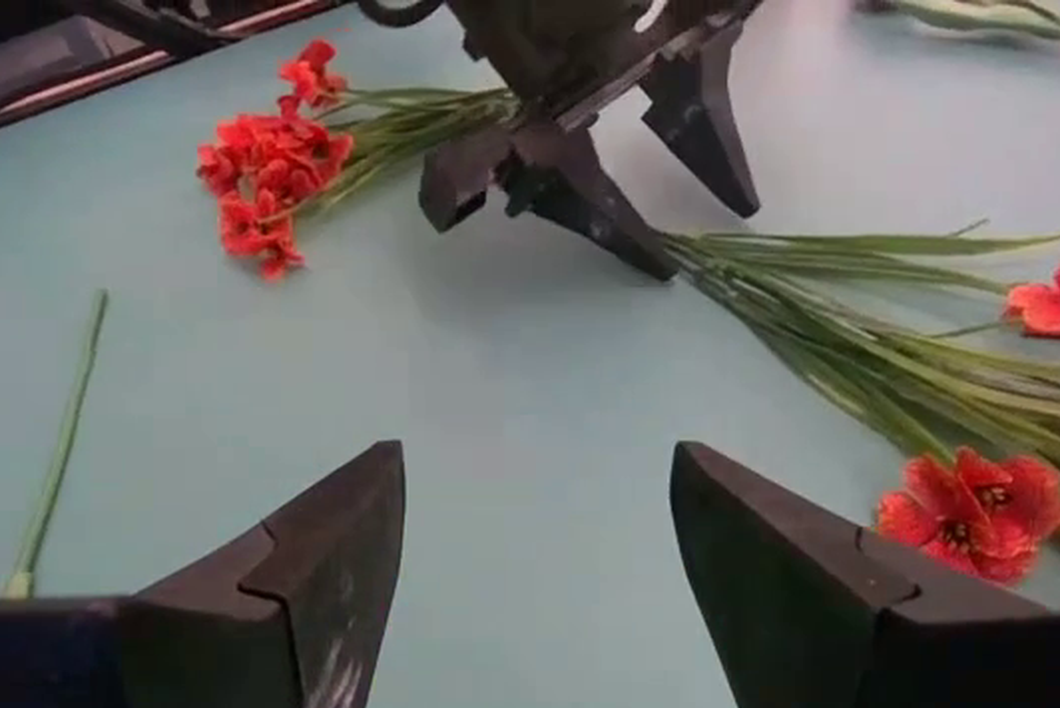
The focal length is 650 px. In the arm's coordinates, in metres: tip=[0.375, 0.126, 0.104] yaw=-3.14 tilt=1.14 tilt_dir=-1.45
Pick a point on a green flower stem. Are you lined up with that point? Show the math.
Green flower stem: at (26, 561)
Spot straight below the gripper: (607, 675)
Gap right in the picture: about -0.217 m
Gap up in the picture: about 0.052 m
Picture right, in the arm's axes = (cos(yaw), sin(yaw)) = (cos(-3.14), sin(-3.14)) = (-1.000, -0.002)
Picture up, in the arm's axes = (-sin(yaw), cos(yaw)) = (0.002, -1.000)
Move = gap right * picture right + gap up * picture up = -0.217 * (-1.000, -0.002) + 0.052 * (0.002, -1.000) = (0.217, -0.052) m
Target = tip + move = (0.375, 0.126) + (0.217, -0.052) = (0.592, 0.074) m
Distance to move = sqrt(0.217^2 + (-0.052)^2) = 0.223 m
Lined up (within 0.02 m)? 0.223 >= 0.02, so no
